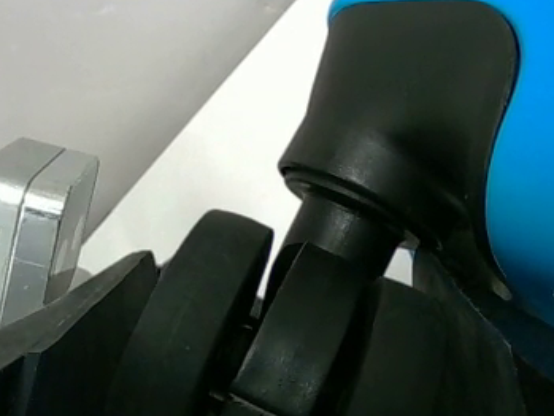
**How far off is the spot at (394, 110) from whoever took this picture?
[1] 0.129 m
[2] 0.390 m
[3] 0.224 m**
[1]

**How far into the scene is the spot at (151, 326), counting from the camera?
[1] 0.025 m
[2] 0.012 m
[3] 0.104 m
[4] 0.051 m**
[3]

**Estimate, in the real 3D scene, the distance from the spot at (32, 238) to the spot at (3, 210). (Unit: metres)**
0.010 m

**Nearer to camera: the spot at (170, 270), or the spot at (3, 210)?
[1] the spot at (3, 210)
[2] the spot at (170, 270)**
[2]

